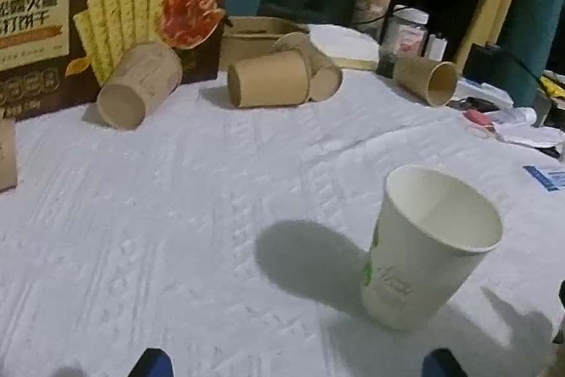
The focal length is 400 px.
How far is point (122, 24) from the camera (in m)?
0.369
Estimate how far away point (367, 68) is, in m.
0.634
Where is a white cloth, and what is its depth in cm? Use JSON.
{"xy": [211, 234], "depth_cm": 28.3}
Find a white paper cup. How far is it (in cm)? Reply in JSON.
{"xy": [428, 263], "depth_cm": 20.0}
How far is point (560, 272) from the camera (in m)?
0.332
